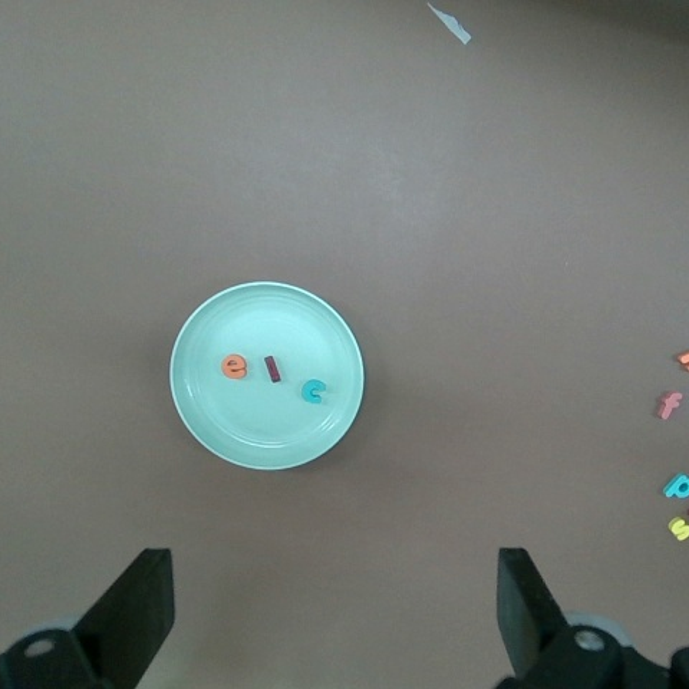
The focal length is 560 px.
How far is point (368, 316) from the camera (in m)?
0.592
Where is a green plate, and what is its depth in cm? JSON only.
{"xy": [267, 431], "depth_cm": 60.0}
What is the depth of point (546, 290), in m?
0.596
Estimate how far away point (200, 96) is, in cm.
54.7
